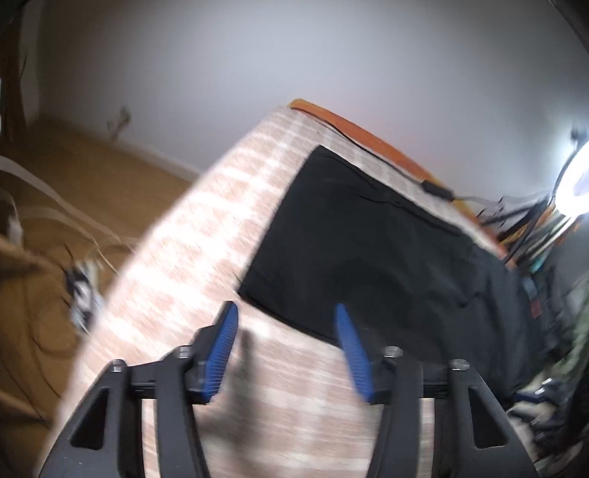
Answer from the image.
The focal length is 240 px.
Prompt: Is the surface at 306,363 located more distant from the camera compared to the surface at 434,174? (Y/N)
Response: N

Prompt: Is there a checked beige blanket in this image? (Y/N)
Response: Y

